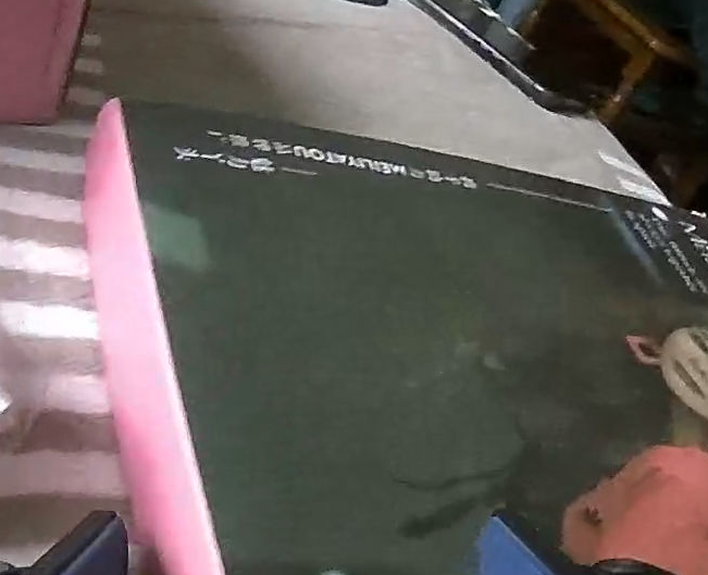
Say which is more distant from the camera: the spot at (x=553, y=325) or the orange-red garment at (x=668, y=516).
the spot at (x=553, y=325)
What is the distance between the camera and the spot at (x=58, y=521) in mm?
~157 mm
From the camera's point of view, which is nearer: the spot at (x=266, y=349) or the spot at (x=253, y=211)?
the spot at (x=266, y=349)
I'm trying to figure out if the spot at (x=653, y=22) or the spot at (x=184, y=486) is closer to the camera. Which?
the spot at (x=184, y=486)
